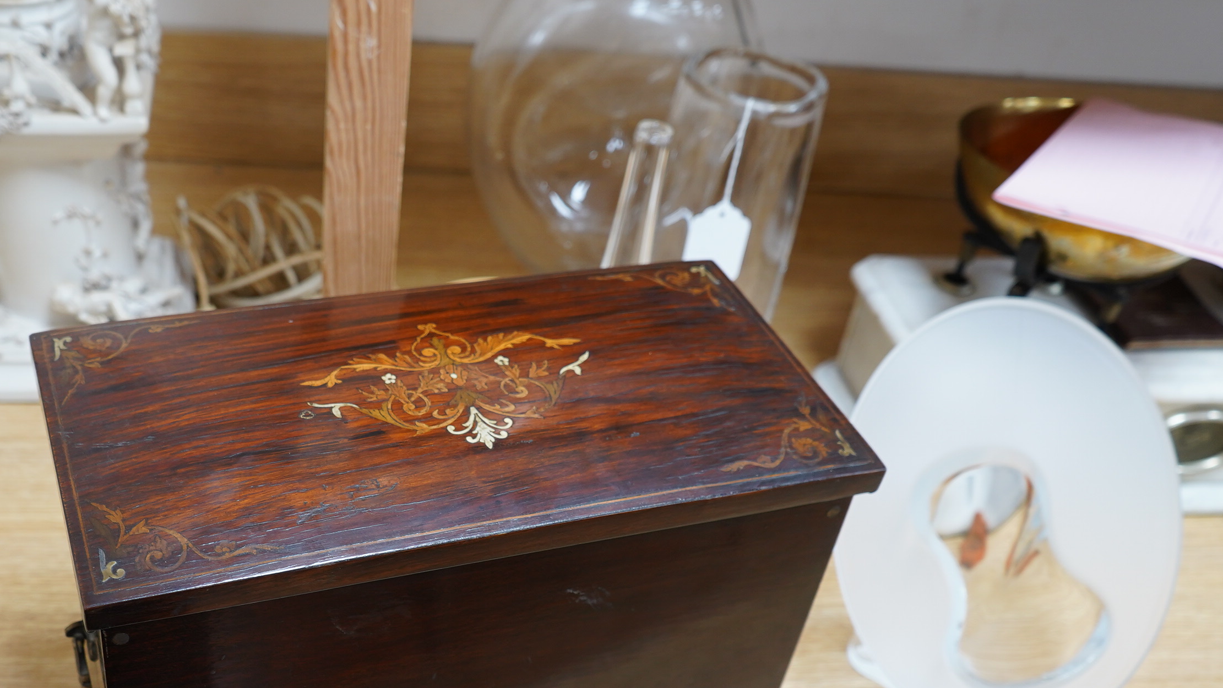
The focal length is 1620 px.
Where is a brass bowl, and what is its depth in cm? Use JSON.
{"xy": [1062, 238], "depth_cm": 84.6}
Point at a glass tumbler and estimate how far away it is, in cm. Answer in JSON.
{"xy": [740, 165], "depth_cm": 85.4}
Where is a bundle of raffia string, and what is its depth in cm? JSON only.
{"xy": [254, 248], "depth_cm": 94.9}
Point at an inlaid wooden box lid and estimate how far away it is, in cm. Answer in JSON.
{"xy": [424, 430], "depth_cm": 63.8}
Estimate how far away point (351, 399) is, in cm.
64.7
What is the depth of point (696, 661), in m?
0.695
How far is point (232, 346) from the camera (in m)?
0.664
